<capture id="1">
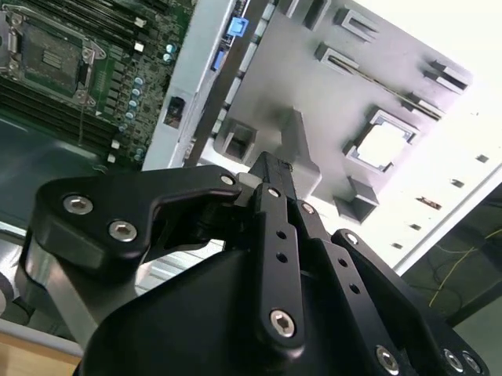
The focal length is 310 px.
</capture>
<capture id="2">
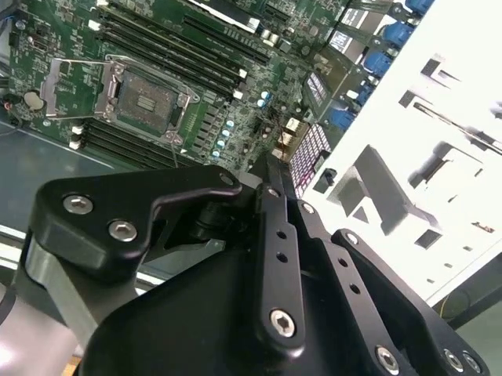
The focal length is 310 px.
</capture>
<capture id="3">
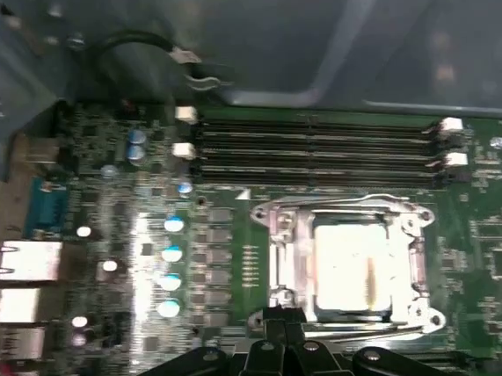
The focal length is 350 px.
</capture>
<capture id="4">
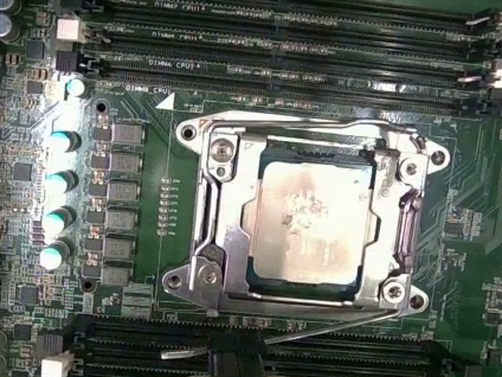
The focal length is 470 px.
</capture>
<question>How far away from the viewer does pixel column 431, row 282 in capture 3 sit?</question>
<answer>Maybe 18.8 centimeters.</answer>
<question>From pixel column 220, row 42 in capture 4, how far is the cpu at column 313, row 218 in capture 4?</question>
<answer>I get 7.2 centimeters.</answer>
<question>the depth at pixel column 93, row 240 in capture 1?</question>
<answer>Somewhere near 6.5 centimeters.</answer>
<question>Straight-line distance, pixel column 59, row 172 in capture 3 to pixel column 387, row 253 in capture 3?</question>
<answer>About 17.8 centimeters apart.</answer>
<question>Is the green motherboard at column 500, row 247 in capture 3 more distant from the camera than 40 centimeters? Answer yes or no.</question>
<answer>No</answer>
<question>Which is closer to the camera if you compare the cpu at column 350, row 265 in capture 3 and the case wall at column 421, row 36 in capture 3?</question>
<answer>The closer one is the case wall.</answer>
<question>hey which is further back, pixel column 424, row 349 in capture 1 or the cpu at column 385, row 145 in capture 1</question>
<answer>The cpu at column 385, row 145 in capture 1 sits farther back.</answer>
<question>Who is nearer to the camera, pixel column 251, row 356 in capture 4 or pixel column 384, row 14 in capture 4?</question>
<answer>I'd say pixel column 251, row 356 in capture 4.</answer>
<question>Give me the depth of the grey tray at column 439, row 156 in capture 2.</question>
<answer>It's 36.8 centimeters away.</answer>
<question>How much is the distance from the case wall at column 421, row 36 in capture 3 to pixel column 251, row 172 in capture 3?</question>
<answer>Straight line: 10.5 centimeters.</answer>
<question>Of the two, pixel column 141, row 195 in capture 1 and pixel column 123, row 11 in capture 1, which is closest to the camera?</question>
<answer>Going with pixel column 141, row 195 in capture 1.</answer>
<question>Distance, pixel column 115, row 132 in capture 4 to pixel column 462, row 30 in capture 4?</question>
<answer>Close to 13.2 centimeters.</answer>
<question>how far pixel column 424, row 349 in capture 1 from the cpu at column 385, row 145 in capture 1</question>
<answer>My estimate is 30.5 centimeters.</answer>
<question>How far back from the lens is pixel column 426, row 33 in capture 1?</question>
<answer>Looks like 30.7 centimeters.</answer>
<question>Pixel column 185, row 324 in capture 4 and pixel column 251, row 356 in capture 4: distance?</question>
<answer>That's roughly 4.7 centimeters.</answer>
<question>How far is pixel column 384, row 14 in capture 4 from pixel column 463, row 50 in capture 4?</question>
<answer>Straight line: 3.2 centimeters.</answer>
